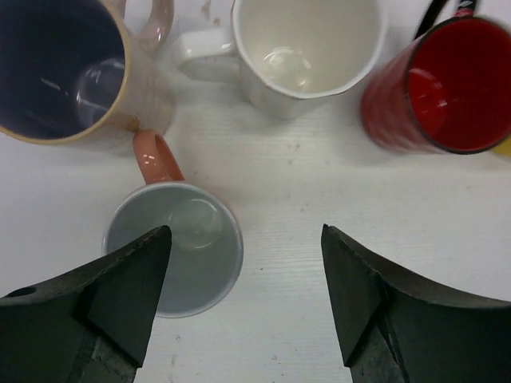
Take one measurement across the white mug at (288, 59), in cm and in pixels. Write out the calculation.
Physical size ≈ 11.6 cm
Endpoints: (172, 59), (377, 59)
Size in pixels = 377 - 172 = 205 px
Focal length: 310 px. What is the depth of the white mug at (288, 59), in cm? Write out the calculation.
Distance from the camera = focal length · physical size / size in pixels = 310 · 11.6 / 205 = 17.5 cm
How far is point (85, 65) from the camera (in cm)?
24.5
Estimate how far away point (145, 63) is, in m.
0.187
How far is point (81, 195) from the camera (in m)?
0.277
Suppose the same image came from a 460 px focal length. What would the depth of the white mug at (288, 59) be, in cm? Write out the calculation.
Distance from the camera = focal length · physical size / size in pixels = 460 · 11.6 / 205 = 26.0 cm
